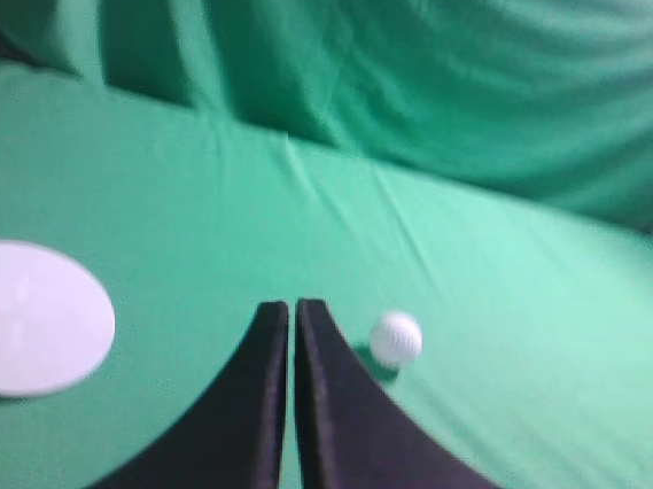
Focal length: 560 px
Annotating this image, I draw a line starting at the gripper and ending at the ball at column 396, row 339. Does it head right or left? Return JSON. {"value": "right"}
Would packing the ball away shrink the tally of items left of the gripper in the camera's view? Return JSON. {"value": "no"}
